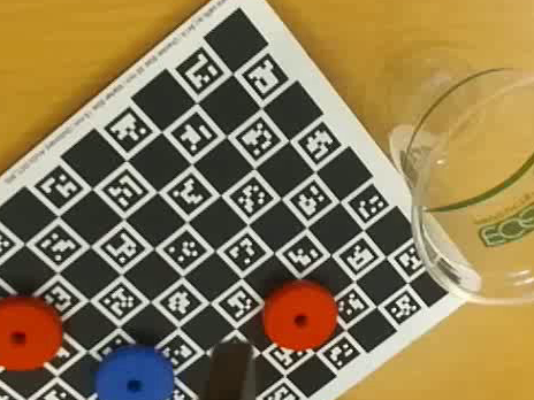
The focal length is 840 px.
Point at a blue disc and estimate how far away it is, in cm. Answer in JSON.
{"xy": [132, 374], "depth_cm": 40.8}
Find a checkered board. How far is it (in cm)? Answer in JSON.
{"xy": [210, 190], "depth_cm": 38.3}
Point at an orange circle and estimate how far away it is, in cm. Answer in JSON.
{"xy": [21, 328], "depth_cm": 38.2}
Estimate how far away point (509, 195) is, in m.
0.38
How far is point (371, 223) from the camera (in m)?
0.41
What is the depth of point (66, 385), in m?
0.41
